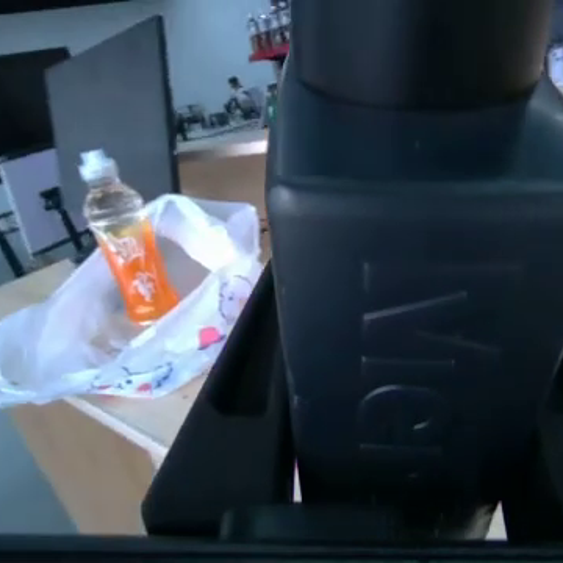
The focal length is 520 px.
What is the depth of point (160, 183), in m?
0.768
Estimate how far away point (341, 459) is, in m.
0.077
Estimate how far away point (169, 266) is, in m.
0.701
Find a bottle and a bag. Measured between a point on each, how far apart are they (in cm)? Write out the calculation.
Bottle: pixel (121, 225), depth ≈ 60.4 cm
Bag: pixel (64, 349), depth ≈ 61.3 cm
Difference in the image plane ≈ 16.3 cm
Depth difference = 61.3 − 60.4 = 0.9 cm
Distance = √(difference in the image plane² + depth difference²) = √(16.3² + 0.9²) = 16.3 cm
